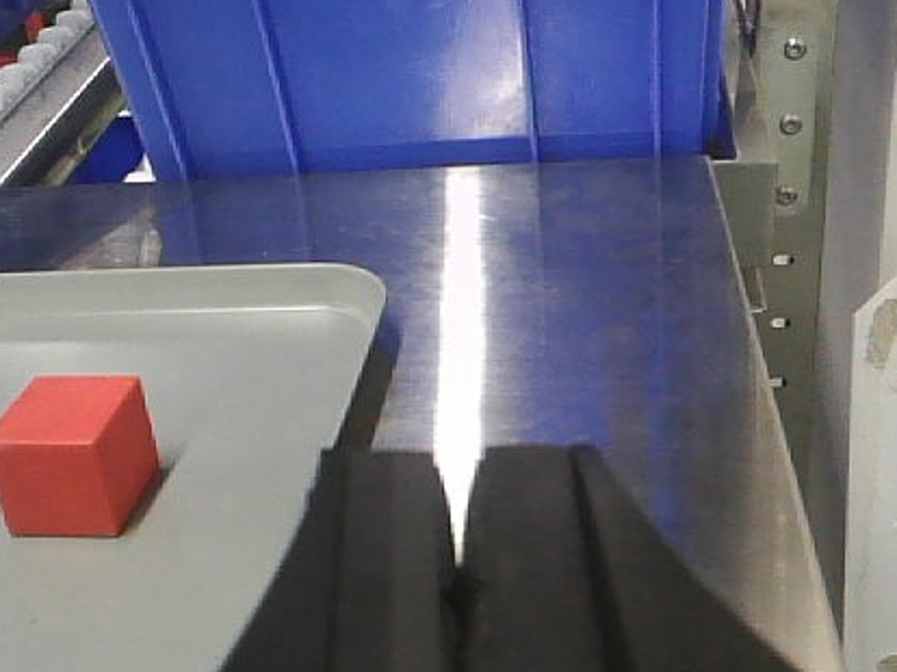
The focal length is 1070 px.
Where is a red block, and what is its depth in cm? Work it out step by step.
Position in the image: (70, 451)
Endpoints: (70, 376), (70, 534)
Size in pixels = 534 − 376 = 158 px
True size ≈ 4.8 cm
Depth = focal length × true size / size in pixels = 1070 × 4.8 / 158 = 32.5 cm
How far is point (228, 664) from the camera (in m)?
0.081
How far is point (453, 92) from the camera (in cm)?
56.9
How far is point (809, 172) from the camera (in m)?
0.704
